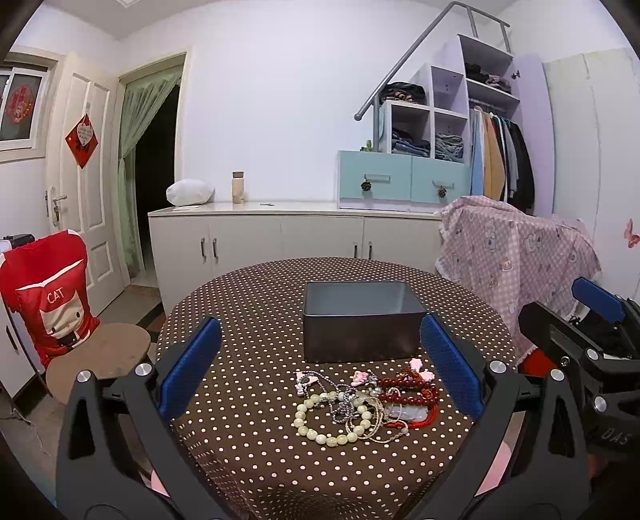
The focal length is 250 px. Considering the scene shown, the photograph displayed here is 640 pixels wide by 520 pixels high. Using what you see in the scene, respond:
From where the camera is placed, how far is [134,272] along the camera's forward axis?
1953 millimetres

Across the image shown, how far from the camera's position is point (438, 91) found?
1.213 m

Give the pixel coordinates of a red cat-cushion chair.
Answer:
(52, 304)

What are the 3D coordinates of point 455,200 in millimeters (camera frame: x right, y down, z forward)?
(677, -236, 1104)

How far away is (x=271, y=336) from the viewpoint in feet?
1.036

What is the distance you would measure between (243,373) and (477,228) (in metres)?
1.036

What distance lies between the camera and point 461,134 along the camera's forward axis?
1.156 meters

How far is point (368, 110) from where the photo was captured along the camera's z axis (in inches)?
52.58

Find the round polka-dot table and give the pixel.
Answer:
(248, 460)

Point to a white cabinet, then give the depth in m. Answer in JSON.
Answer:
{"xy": [288, 236], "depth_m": 1.141}

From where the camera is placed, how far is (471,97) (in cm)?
118.8

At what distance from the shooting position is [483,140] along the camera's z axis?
103.4cm

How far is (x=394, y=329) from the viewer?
0.256 metres

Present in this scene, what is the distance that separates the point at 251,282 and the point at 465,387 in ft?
1.522

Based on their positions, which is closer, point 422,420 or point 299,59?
point 422,420

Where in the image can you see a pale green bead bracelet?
(320, 430)

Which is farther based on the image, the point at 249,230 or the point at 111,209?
the point at 111,209

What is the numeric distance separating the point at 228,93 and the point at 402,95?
112.5cm

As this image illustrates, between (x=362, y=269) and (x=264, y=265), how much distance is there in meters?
0.234

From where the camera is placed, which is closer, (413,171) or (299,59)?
(413,171)

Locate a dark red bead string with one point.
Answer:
(408, 390)

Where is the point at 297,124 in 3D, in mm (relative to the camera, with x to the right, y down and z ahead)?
(-153, -778, 1422)
